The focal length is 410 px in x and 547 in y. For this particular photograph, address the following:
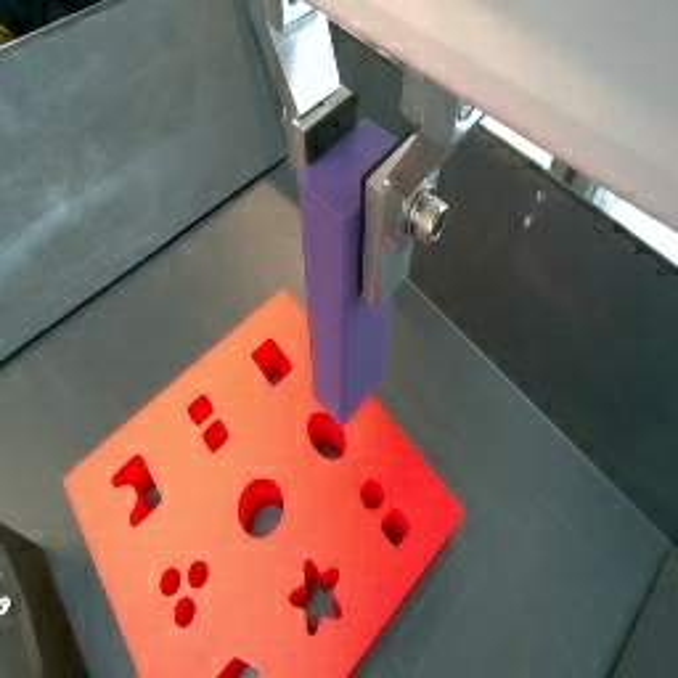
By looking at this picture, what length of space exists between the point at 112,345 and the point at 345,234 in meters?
0.398

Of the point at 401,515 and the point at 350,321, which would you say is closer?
the point at 350,321

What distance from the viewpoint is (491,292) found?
0.400 metres

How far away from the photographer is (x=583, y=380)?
1.175ft

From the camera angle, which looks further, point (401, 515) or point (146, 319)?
point (146, 319)

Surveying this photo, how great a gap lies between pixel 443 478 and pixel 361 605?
0.424ft

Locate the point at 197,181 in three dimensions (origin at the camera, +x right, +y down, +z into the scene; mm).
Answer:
(-168, -148, 517)

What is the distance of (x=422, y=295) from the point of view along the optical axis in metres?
0.472

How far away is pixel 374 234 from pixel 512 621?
308mm

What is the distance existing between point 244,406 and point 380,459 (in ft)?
0.394

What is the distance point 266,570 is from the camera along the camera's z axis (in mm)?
300

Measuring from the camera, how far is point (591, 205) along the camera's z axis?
29.8cm

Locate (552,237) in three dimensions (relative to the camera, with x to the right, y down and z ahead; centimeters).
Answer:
(17.8, -6.2, 33.1)

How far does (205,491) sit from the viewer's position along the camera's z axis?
32.5cm

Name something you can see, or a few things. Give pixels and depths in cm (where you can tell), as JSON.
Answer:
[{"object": "red block", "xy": [252, 531]}, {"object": "bar", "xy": [345, 308], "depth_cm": 15.0}]

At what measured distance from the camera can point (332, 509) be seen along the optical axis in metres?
0.318

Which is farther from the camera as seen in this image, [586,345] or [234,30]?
[234,30]

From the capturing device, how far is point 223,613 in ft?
0.944
